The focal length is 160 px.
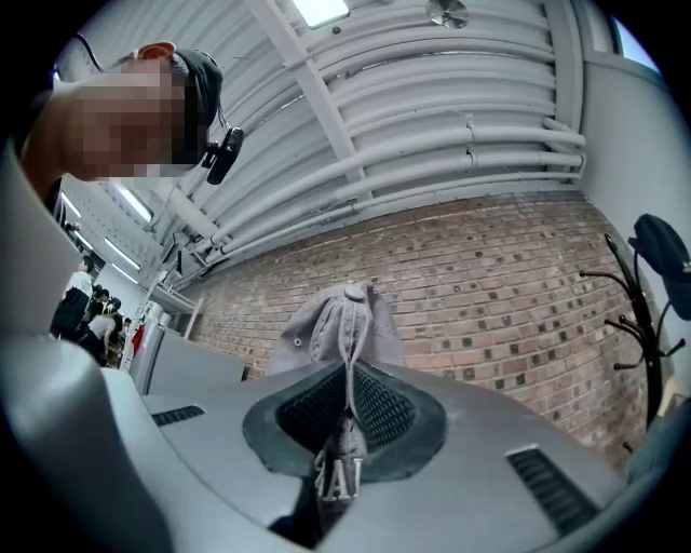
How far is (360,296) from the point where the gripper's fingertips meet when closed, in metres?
0.05

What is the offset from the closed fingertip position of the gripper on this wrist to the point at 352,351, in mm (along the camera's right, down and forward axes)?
(11, 0, 1)

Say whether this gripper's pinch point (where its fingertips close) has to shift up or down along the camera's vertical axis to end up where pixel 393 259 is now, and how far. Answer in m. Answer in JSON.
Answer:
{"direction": "up", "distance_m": 0.145}

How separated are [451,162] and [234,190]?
194.5cm

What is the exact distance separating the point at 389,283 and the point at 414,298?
152 mm

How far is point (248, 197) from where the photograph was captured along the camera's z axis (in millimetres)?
1485

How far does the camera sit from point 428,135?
2.208 feet

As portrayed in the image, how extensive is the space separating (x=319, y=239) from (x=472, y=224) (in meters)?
1.11

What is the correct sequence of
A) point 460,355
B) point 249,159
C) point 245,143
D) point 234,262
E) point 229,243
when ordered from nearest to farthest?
1. point 460,355
2. point 245,143
3. point 249,159
4. point 229,243
5. point 234,262

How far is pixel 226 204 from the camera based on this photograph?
156.0cm

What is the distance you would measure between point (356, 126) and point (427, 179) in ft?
2.12

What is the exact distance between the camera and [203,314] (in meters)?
1.54

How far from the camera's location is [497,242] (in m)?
0.67

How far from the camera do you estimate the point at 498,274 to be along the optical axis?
592 mm

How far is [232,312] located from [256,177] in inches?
50.71

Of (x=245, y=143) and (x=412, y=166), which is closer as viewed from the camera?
(x=412, y=166)

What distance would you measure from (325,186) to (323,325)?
57.72 inches

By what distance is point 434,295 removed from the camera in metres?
0.68

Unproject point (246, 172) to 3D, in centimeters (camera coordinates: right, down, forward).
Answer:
(-95.2, -99.2, 125.6)

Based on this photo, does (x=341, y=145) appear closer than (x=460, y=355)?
No

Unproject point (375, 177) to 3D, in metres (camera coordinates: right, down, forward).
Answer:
(0.181, -0.619, 0.925)

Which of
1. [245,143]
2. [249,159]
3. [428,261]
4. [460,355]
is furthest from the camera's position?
[249,159]

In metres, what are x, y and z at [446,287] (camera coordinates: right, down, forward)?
(0.459, 0.054, 0.677)

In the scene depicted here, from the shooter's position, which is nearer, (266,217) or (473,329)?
(473,329)

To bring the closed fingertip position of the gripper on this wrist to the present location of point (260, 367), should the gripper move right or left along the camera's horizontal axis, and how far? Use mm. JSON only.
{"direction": "left", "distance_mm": 505}

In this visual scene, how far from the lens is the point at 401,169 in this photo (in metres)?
0.87

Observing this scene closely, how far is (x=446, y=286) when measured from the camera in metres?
0.68
